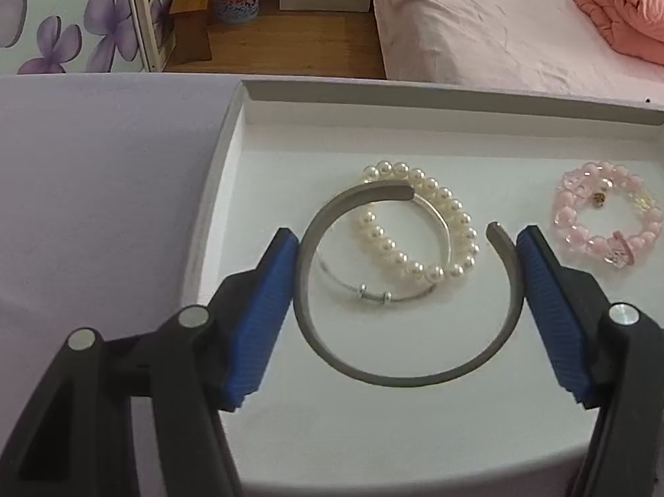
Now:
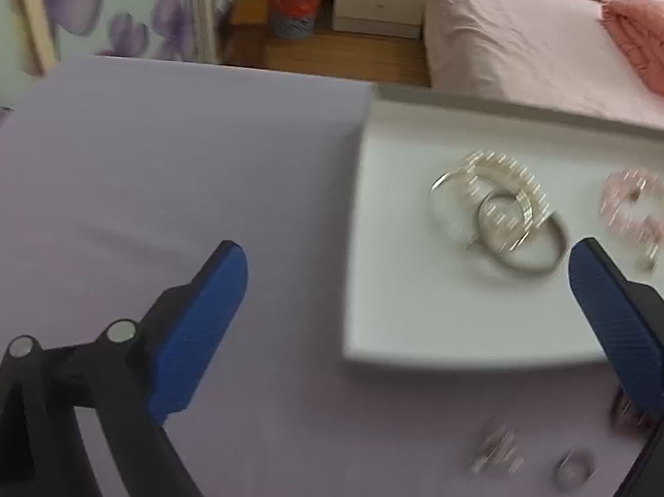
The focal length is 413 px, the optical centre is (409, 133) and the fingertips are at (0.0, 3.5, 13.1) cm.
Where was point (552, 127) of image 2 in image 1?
[488, 114]
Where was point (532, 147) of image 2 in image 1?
[464, 143]
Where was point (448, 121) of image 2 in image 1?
[349, 119]
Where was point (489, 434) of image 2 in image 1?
out of view
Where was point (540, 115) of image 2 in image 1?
[472, 101]
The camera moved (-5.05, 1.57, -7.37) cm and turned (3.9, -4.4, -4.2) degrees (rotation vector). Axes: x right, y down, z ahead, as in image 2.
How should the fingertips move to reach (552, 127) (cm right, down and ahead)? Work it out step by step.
Same point in image 1: (488, 114)
Lens distortion: too large to triangulate
Estimated depth ~ 33.6 cm
Right of the camera ~ 12.1 cm
Down from the camera ~ -0.5 cm
Offset = (right, down, depth) - fingertips = (12.1, -0.5, 33.6) - (0.0, 3.5, 13.1) = (12.1, -4.0, 20.5) cm
Between the fingers? no
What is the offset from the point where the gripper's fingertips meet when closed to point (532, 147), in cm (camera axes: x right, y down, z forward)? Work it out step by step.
Same point in image 1: (464, 143)
Lens distortion: too large to triangulate
Estimated depth ~ 33.3 cm
Right of the camera ~ 10.3 cm
Down from the camera ~ 1.2 cm
Offset = (right, down, depth) - fingertips = (10.3, 1.2, 33.3) - (0.0, 3.5, 13.1) = (10.3, -2.3, 20.2) cm
Between the fingers? no
